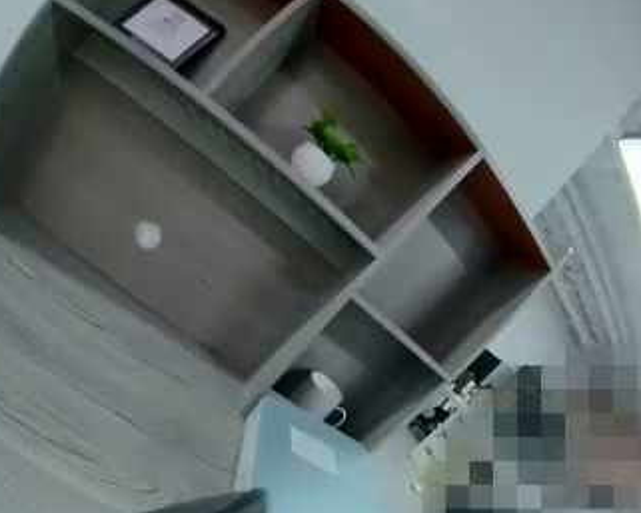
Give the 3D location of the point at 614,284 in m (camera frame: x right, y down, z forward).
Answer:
(3.094, 0.076, 2.405)

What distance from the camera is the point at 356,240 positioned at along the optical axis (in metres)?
0.424

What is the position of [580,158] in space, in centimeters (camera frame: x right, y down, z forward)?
(59.0, -27.2, 58.4)

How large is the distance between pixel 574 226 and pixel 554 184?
265.9 cm

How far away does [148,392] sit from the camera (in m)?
0.369

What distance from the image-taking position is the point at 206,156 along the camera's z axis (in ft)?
1.604

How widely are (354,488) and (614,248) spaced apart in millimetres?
3280

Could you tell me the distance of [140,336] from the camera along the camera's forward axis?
1.510 feet

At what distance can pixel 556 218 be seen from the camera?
262.2 cm

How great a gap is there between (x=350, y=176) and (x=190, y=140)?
26.4 centimetres

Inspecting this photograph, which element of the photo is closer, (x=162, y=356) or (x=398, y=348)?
(x=162, y=356)

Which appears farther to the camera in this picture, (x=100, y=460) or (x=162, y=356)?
(x=162, y=356)

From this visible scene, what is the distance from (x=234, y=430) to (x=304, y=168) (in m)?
0.400

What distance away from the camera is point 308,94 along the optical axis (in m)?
0.503

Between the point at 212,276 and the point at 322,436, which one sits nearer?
the point at 322,436

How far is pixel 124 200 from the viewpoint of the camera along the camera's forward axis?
1.643ft

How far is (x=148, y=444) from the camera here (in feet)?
0.963

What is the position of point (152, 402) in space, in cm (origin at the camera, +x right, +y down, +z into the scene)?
(-23.8, 18.6, 35.7)

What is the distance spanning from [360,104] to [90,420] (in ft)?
1.938

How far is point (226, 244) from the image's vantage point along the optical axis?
0.533 meters

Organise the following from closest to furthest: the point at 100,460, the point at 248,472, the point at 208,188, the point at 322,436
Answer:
the point at 100,460 → the point at 248,472 → the point at 322,436 → the point at 208,188

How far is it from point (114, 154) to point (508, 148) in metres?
0.721

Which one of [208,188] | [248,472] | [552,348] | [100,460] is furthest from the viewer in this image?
[552,348]
